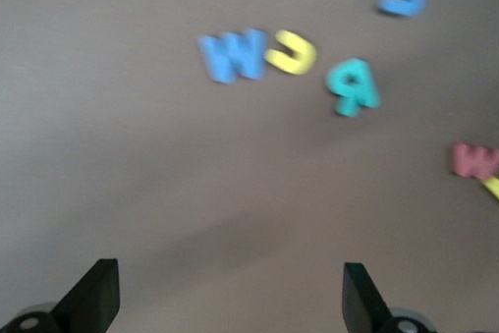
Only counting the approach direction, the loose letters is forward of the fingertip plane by 10.3 centimeters.
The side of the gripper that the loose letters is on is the right.
